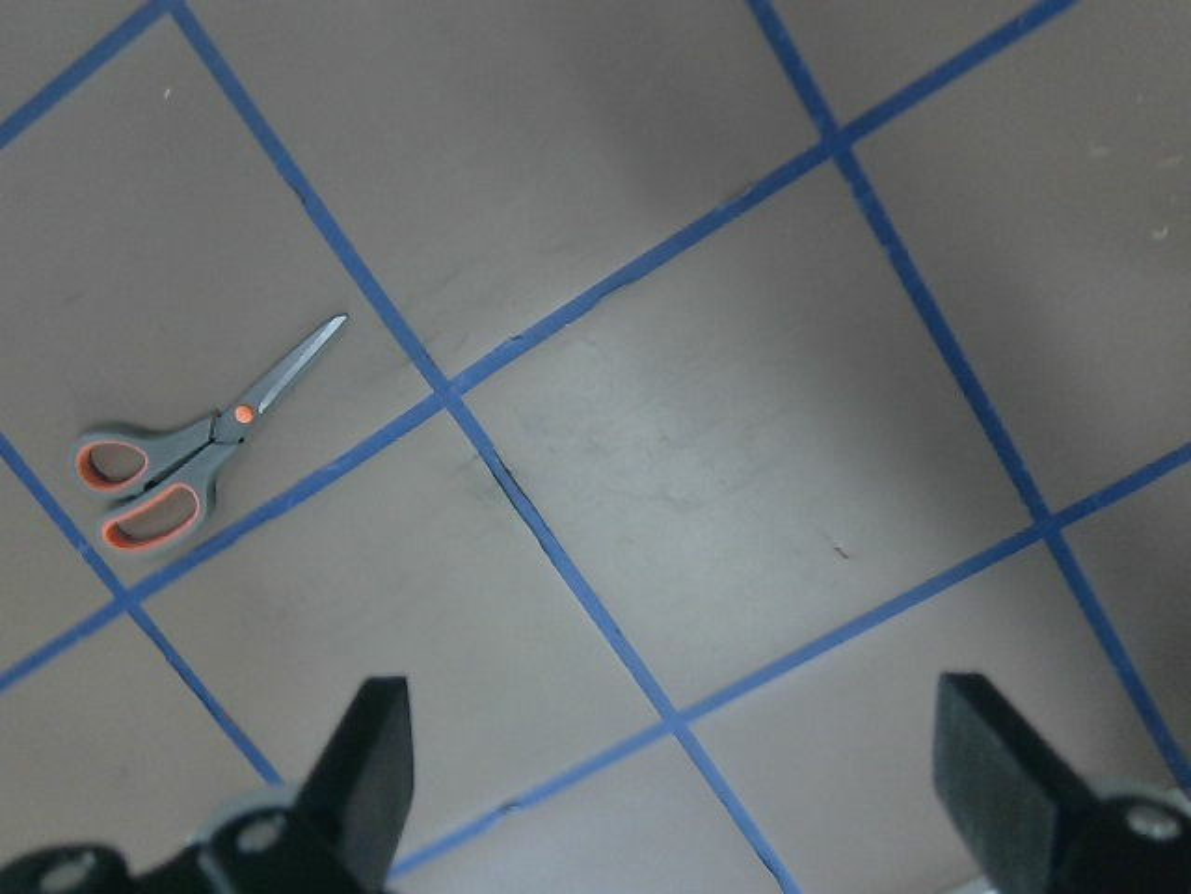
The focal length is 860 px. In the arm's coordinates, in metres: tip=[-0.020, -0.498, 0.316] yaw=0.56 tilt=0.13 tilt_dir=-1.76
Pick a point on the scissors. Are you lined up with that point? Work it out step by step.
Scissors: pixel (168, 470)
Going straight down, the gripper lands at: (676, 437)
Offset right in the image ≈ -0.282 m
Offset up in the image ≈ -0.017 m
Image right, in the arm's axes = (cos(yaw), sin(yaw)) = (cos(0.56), sin(0.56)) = (0.847, 0.531)
Image up, in the arm's axes = (-sin(yaw), cos(yaw)) = (-0.531, 0.847)
Move = offset right × image right + offset up × image up = -0.282 × (0.847, 0.531) + (-0.017) × (-0.531, 0.847) = (-0.230, -0.164) m
Target = tip + move = (-0.020, -0.498) + (-0.230, -0.164) = (-0.250, -0.662) m
Distance to move = √((-0.230)² + (-0.164)²) = 0.282 m
Lined up (within 0.02 m)? 0.282 ≥ 0.02, so no
